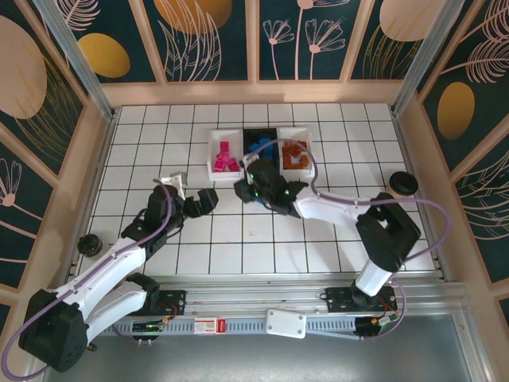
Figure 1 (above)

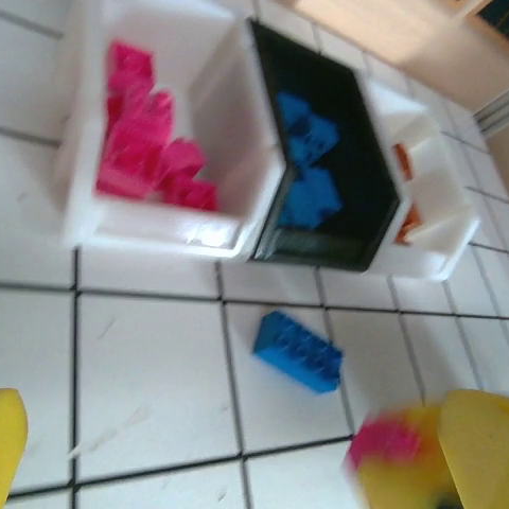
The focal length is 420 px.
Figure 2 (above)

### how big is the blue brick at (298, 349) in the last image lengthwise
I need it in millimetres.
67

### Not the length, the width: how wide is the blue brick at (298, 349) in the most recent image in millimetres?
35

